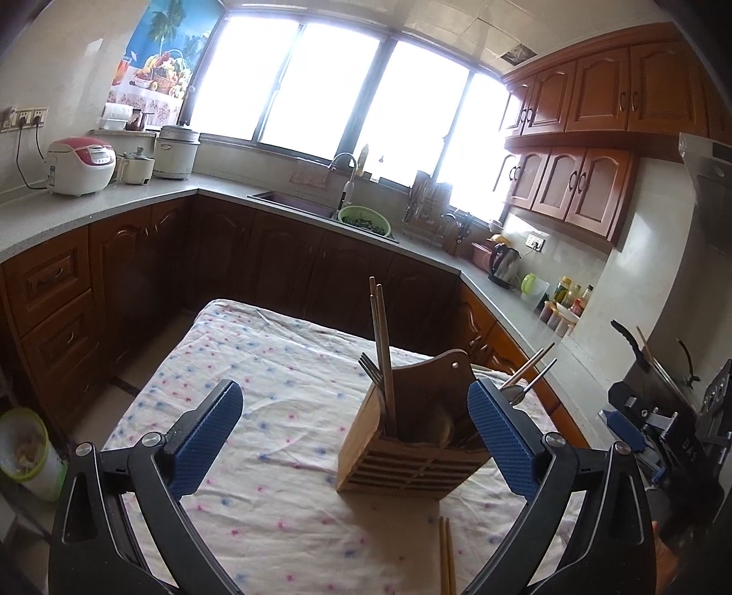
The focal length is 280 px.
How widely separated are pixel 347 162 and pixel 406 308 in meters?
1.01

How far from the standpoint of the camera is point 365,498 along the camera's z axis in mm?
268

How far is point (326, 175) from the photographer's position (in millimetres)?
1689

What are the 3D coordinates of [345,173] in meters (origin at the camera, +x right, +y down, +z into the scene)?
(-0.045, -0.812, 1.682)

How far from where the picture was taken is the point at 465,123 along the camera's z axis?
169.2 centimetres

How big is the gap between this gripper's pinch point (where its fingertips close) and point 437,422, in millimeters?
173

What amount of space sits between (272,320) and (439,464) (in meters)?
0.39

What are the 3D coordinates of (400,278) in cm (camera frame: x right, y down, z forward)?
(24.1, -11.1, 139.6)

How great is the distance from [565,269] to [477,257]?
0.61 m

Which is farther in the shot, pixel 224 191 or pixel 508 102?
pixel 508 102

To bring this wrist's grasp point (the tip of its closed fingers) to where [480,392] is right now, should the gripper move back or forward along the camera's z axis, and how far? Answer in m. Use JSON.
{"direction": "back", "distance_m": 0.030}

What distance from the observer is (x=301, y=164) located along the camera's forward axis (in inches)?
65.58

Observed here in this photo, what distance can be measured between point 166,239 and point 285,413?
3.827ft

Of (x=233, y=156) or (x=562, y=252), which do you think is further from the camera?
(x=233, y=156)

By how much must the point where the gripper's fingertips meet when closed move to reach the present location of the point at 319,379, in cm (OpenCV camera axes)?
(-5.1, 9.0, 30.2)

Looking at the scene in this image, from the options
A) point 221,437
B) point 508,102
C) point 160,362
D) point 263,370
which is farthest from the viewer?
point 508,102

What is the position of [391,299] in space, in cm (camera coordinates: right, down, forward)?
(20.3, -0.6, 144.1)

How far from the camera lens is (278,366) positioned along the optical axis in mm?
426

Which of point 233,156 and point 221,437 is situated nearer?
point 221,437

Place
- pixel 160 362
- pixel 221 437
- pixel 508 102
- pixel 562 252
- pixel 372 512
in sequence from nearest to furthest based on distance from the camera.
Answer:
pixel 221 437 → pixel 372 512 → pixel 160 362 → pixel 562 252 → pixel 508 102

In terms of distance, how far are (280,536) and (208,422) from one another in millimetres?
224

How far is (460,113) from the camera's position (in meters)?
1.65

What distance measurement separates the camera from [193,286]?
1432 mm

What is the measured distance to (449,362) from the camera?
26.8cm

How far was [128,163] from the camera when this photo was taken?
2.793ft

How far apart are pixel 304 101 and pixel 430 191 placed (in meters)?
1.12

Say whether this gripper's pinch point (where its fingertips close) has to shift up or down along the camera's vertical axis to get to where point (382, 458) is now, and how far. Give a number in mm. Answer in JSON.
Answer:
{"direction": "down", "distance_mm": 115}
